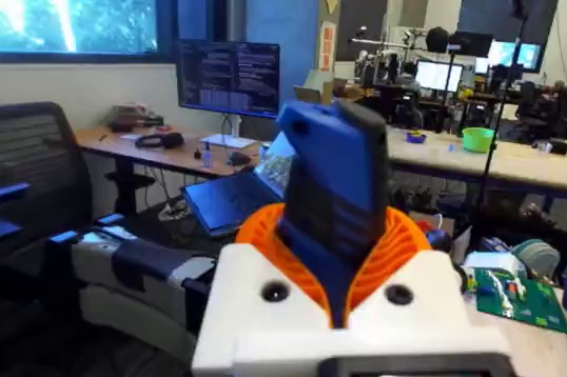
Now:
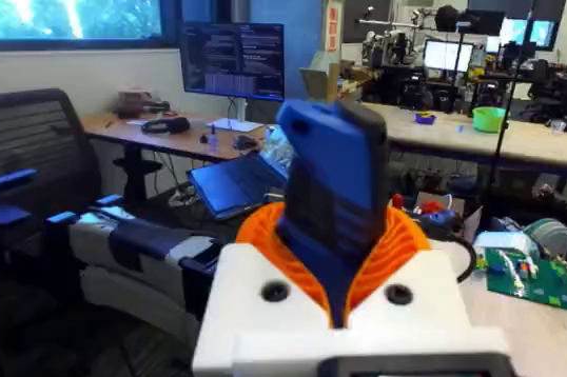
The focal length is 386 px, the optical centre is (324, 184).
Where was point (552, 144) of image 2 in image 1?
[539, 165]
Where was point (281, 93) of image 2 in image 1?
[275, 110]
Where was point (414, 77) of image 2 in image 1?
[406, 97]
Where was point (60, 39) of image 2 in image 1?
[54, 52]
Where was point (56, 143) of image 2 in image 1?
[48, 157]
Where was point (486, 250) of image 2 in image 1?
[475, 270]
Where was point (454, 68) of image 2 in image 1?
[444, 89]
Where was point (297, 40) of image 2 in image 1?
[292, 59]
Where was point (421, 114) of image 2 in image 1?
[412, 133]
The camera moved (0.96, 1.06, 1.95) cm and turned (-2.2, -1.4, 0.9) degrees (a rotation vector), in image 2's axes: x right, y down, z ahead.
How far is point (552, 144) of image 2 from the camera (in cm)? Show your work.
Same point in image 1: (539, 165)
Lens distortion: small
Corrected for the turn = (539, 165) rotated by (2.2, 1.4, -0.9) degrees = (552, 146)
Disparity in y = 146 − 144 = 2 px, too small to triangulate
Depth ≈ 223.3 cm
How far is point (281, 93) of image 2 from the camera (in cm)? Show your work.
Same point in image 1: (275, 110)
Lens distortion: small
Corrected for the turn = (275, 110) rotated by (2.2, 1.4, -0.9) degrees = (283, 95)
Disparity in x = 283 − 281 = 2 px, too small to triangulate
Depth ≈ 188.0 cm
